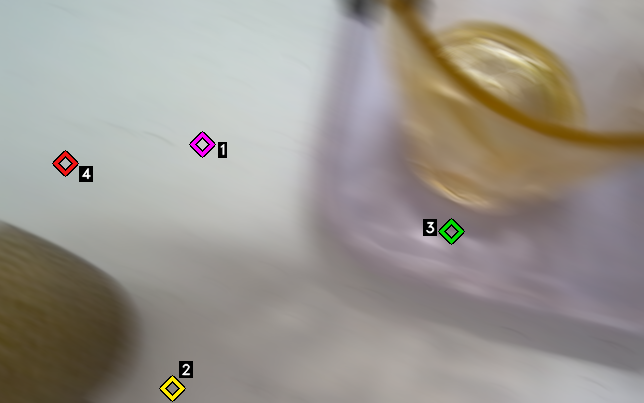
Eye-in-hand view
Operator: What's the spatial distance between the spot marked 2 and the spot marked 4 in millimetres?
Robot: Roughly 88 mm.
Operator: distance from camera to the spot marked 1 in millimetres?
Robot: That's 178 mm.
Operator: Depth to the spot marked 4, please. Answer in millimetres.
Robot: The spot marked 4 sits about 183 mm away.
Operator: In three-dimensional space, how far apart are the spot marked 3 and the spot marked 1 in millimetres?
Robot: It comes to 97 mm.
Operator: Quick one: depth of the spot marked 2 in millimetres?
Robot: Maybe 162 mm.
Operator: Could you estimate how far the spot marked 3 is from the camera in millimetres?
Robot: About 158 mm.
